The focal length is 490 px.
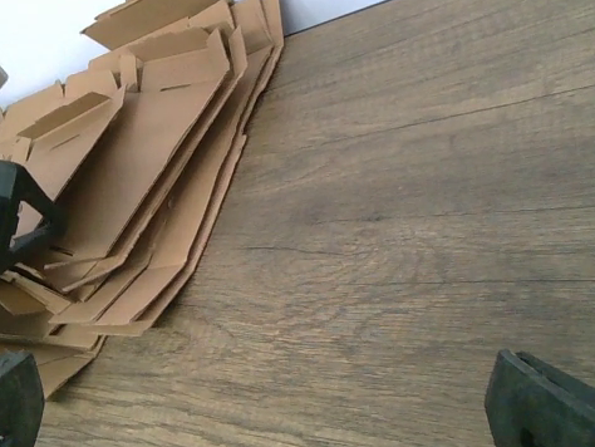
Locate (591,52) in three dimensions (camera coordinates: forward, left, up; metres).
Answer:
(0.293, -0.170, 0.100)

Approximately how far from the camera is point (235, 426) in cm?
25.1

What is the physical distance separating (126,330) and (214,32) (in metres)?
0.27

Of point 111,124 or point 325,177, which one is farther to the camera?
point 111,124

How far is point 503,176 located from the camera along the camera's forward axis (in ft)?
0.88

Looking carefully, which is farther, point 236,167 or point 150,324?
point 236,167

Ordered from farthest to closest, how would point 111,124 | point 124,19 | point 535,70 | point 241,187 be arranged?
1. point 124,19
2. point 111,124
3. point 241,187
4. point 535,70

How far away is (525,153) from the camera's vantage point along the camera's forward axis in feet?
0.89

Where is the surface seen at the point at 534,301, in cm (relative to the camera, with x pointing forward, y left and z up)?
(22.2, -10.2, -3.4)

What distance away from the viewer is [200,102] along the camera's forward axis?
17.23 inches

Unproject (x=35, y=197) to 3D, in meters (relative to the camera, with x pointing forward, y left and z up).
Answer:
(0.292, 0.164, 0.016)

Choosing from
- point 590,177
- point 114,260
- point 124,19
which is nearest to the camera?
point 590,177

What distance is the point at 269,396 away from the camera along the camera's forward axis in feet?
0.83

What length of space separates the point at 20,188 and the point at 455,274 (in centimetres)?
24.5

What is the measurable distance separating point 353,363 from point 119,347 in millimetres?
169

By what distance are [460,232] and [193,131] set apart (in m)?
0.23

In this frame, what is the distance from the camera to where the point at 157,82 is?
50.5 centimetres

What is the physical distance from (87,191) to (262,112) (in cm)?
18.1

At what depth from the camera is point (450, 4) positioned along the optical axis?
0.39 metres

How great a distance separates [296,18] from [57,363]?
0.40m

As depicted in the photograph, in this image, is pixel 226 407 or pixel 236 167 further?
pixel 236 167

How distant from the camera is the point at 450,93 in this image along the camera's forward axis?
327 mm

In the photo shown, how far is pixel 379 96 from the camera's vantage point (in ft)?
1.18
